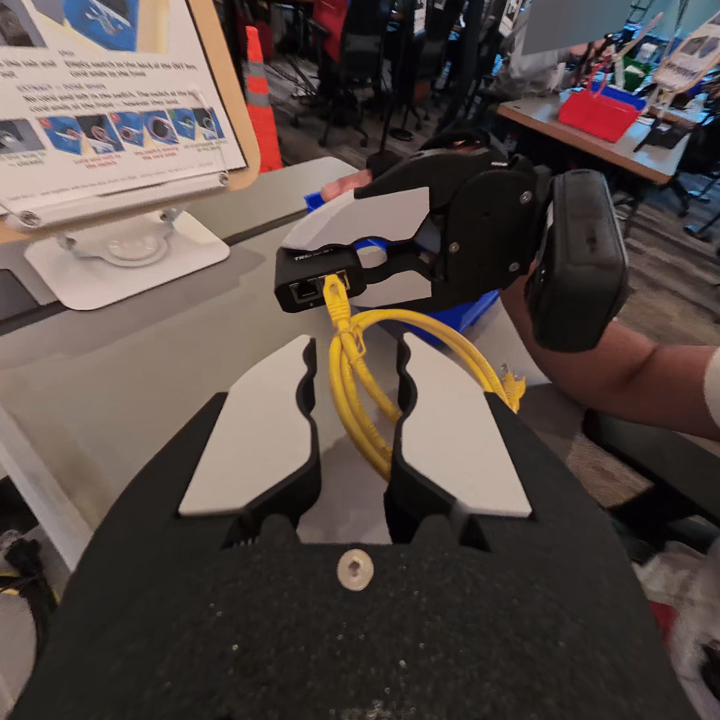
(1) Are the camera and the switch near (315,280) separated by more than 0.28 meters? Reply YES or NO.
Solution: NO
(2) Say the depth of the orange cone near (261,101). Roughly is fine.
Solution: About 1.60 meters.
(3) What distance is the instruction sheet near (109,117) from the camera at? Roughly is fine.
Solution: Looks like 0.30 meters.
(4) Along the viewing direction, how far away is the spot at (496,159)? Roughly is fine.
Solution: Somewhere near 0.17 meters.
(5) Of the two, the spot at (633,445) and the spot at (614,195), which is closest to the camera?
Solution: It's the spot at (633,445).
